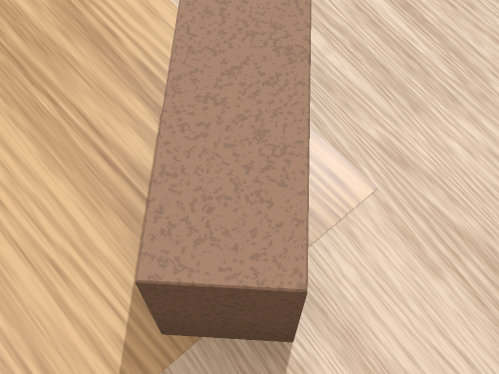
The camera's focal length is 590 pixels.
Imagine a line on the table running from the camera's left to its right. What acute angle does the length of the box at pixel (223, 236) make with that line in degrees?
87
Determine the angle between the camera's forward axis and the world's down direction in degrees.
28
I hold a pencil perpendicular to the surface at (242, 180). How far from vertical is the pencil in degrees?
0
